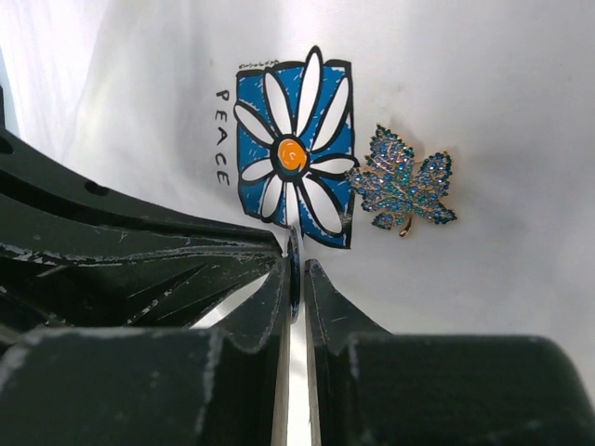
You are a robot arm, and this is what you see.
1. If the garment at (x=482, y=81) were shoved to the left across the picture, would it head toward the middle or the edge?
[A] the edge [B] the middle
B
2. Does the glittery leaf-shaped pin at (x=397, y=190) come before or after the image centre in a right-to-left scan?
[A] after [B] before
B
